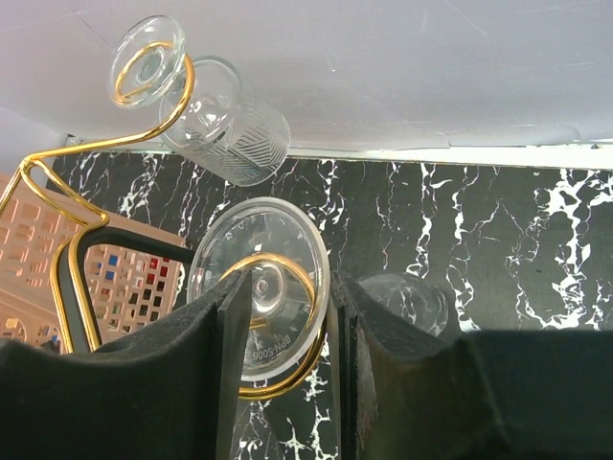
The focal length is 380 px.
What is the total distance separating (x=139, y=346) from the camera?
0.233 feet

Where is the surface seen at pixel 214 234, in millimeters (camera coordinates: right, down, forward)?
(-39, 0, 159)

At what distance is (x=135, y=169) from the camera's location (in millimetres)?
635

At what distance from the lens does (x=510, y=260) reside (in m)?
0.373

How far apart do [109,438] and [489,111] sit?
16.23 inches

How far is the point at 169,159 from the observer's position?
60.8 centimetres

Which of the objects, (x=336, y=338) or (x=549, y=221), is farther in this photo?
(x=549, y=221)

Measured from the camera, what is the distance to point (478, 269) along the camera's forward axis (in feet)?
1.255

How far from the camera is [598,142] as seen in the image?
0.373 metres

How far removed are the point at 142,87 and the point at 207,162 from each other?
6.2cm

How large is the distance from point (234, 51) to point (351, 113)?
5.56 inches

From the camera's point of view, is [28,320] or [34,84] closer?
[28,320]

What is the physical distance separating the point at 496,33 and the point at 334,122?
0.655 feet

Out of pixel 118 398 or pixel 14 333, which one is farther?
pixel 14 333

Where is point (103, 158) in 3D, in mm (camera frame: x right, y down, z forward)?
(-368, -136, 678)

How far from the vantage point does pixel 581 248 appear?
1.150 ft

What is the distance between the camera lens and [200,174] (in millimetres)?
571
